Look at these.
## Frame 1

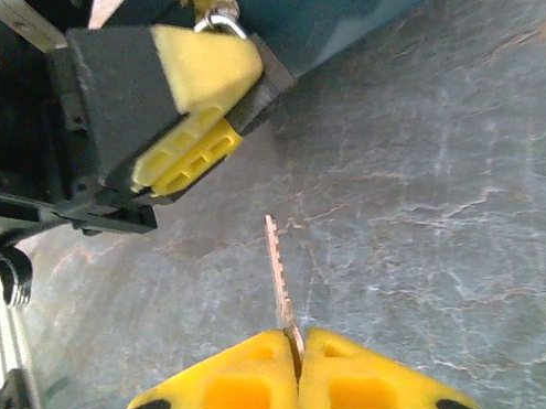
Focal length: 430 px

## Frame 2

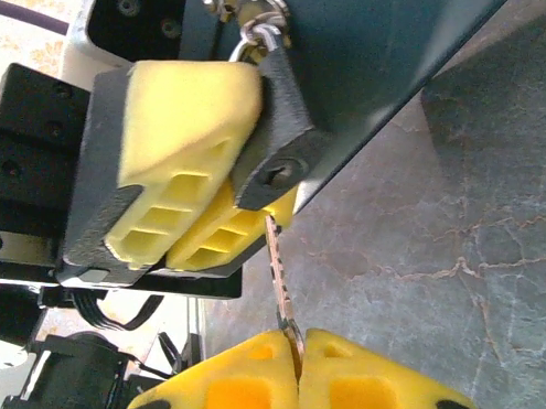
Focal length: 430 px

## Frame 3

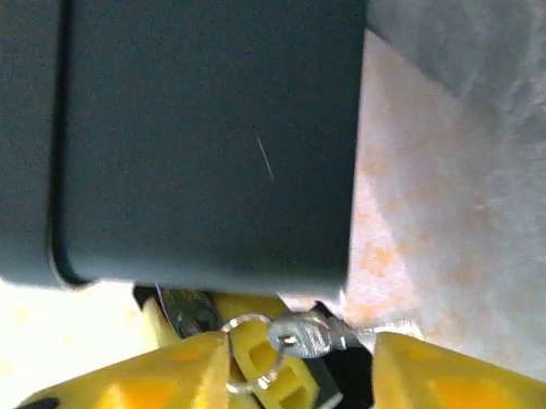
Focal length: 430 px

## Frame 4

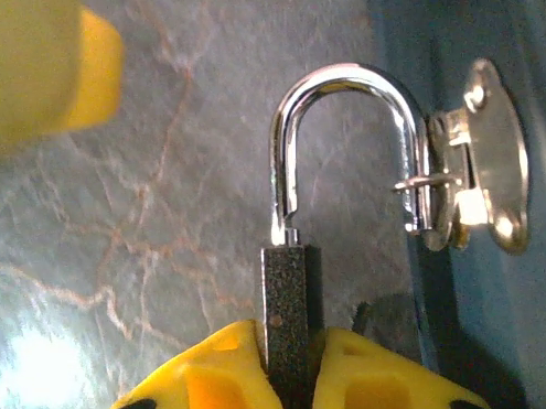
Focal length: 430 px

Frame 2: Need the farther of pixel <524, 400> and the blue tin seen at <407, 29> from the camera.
Given pixel <524, 400> and the blue tin seen at <407, 29>, the farther one from the lens is pixel <524, 400>.
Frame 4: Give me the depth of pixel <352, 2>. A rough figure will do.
Relative to the camera, pixel <352, 2> sits at a depth of 12 cm.
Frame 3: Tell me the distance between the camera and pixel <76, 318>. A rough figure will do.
Pixel <76, 318> has a depth from the camera of 77 cm.
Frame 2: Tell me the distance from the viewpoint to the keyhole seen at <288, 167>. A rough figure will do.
By my estimate, the keyhole seen at <288, 167> is 10 cm from the camera.
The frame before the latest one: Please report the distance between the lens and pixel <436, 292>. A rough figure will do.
The distance between the lens and pixel <436, 292> is 39 cm.
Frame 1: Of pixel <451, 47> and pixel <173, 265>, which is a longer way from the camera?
In terms of distance to the camera, between pixel <451, 47> and pixel <173, 265> the larger belongs to pixel <173, 265>.
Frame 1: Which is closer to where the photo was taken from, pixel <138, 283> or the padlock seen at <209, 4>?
Of pixel <138, 283> and the padlock seen at <209, 4>, the lower depth value goes to the padlock seen at <209, 4>.
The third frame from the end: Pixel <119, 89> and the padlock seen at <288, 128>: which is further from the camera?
Depth comparison of pixel <119, 89> and the padlock seen at <288, 128>: the farther is pixel <119, 89>.
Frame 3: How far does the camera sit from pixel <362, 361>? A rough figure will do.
The camera is separated from pixel <362, 361> by 19 cm.
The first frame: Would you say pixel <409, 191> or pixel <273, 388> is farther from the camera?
Checking pixel <409, 191> against pixel <273, 388>, the farther from the camera turns out to be pixel <409, 191>.
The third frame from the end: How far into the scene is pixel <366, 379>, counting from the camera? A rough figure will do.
The z-distance from the camera to pixel <366, 379> is 7 cm.
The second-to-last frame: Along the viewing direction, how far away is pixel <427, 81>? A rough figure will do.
The depth of pixel <427, 81> is 16 cm.
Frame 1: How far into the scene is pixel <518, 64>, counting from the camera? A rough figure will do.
The estimated depth of pixel <518, 64> from the camera is 16 cm.
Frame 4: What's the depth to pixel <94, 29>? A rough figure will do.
The camera depth at pixel <94, 29> is 12 cm.
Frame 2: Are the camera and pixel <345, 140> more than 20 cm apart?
Nope
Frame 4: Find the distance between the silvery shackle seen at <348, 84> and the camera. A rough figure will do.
Relative to the camera, the silvery shackle seen at <348, 84> sits at a depth of 7 cm.
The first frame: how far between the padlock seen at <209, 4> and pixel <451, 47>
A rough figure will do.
The actual distance between the padlock seen at <209, 4> and pixel <451, 47> is close to 11 cm.
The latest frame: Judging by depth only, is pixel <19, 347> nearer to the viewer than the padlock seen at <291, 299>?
Nope
